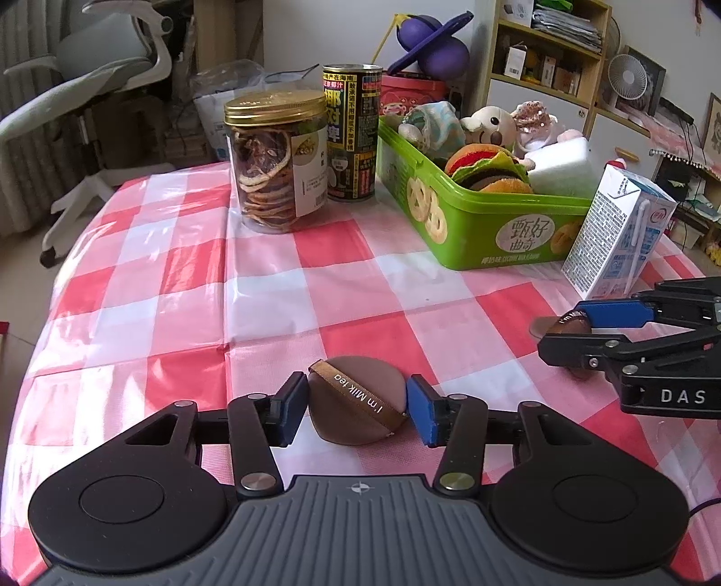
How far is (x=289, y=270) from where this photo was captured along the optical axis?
0.238 metres

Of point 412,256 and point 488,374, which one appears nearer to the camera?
point 488,374

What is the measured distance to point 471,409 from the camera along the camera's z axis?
9.2 centimetres

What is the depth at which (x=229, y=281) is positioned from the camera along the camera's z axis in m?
0.227

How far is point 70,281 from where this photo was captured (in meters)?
0.224

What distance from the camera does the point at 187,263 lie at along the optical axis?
240 millimetres

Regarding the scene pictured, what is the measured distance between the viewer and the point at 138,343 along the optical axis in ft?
0.603

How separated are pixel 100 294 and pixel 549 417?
0.298 m

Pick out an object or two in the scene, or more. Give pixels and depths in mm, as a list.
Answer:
- gold lid (276, 110): 204 mm
- tall can (352, 135): 268 mm
- green tub (478, 235): 220 mm
- plush burger (489, 169): 217 mm

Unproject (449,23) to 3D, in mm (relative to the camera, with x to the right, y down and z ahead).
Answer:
(252, -794, 675)

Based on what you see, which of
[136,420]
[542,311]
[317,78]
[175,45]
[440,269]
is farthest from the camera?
[317,78]

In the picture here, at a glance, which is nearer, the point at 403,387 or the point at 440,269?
the point at 403,387

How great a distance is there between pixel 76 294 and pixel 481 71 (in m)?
1.128

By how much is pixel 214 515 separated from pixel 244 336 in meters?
0.155

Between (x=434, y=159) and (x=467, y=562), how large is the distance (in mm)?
308

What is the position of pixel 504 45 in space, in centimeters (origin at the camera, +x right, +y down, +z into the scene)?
(44.9, -80.6, 74.3)

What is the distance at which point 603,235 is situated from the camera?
20.1cm

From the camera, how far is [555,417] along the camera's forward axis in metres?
0.082
